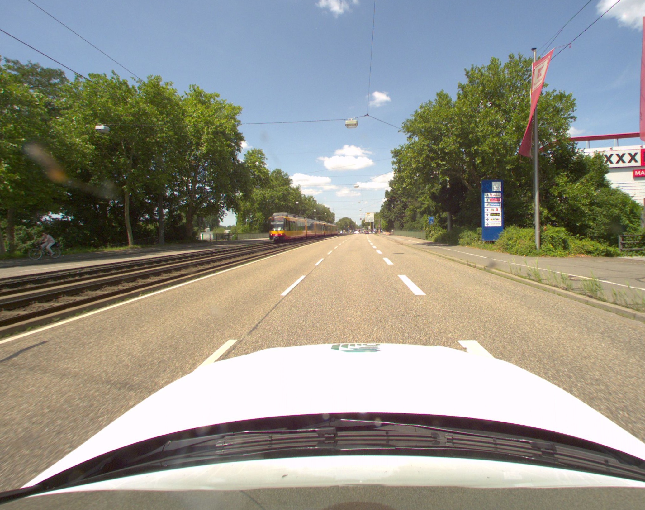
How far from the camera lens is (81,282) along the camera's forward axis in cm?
999

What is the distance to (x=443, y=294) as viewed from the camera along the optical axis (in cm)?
684

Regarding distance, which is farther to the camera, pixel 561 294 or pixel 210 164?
pixel 210 164

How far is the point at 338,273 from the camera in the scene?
10.7 meters

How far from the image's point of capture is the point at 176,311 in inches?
238

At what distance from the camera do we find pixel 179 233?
1728 inches

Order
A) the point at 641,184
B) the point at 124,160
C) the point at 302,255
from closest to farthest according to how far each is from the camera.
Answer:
the point at 302,255, the point at 124,160, the point at 641,184

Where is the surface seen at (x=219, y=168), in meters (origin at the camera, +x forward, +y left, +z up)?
(36.66, 12.05, 10.33)

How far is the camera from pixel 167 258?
63.6 feet

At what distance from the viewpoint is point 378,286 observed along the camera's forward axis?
7.92m

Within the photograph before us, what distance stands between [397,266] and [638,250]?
39.2 ft

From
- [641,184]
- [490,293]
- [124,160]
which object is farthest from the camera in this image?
[641,184]

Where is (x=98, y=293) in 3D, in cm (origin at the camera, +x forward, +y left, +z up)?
(906, 605, -99)

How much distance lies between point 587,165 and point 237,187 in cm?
3729

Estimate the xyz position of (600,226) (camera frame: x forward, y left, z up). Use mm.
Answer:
(19239, -19537, 1922)

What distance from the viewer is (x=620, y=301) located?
512 centimetres

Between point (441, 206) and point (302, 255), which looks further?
point (441, 206)

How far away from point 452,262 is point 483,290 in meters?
6.33

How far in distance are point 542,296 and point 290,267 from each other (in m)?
8.68

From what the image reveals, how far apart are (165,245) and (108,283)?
27.7 meters

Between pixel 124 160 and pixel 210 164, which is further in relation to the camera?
pixel 210 164

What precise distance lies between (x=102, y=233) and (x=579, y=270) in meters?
43.6

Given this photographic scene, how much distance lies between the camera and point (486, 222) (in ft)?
67.4
